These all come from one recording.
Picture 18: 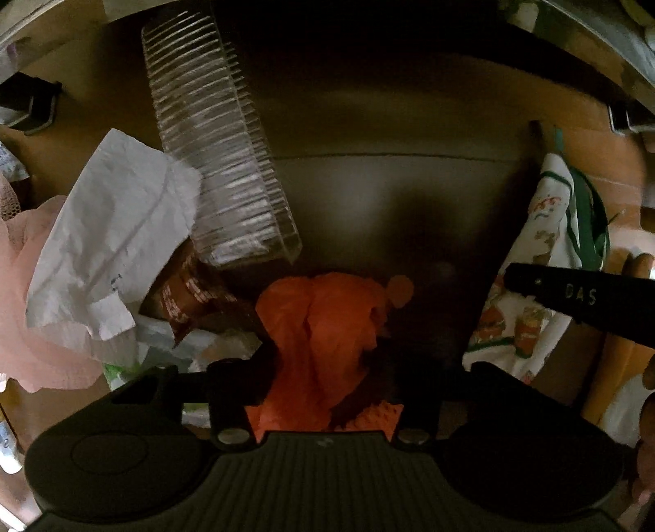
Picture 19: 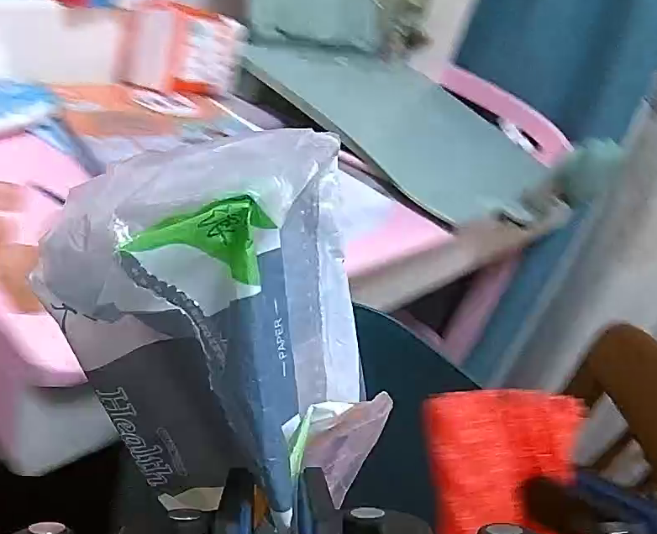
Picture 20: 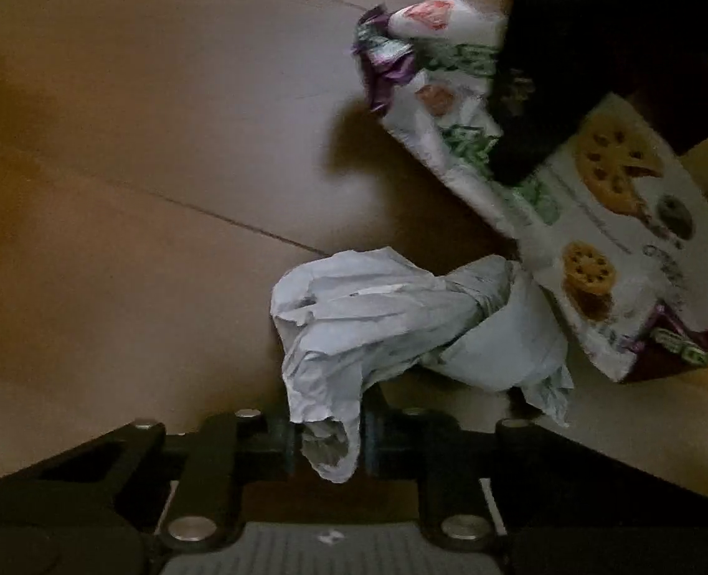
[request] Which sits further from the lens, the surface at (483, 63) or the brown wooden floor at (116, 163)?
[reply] The brown wooden floor at (116, 163).
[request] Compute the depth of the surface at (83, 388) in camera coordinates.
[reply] 15.5 cm.
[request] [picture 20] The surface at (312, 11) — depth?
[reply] 21.5 cm.
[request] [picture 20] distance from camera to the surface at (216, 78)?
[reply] 19.4 cm.
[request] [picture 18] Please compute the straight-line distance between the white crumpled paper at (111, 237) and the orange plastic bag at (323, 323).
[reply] 13.3 cm.
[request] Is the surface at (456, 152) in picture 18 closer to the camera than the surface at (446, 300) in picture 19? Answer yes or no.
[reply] Yes.
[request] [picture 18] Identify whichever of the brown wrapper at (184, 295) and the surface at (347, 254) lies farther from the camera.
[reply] The surface at (347, 254).
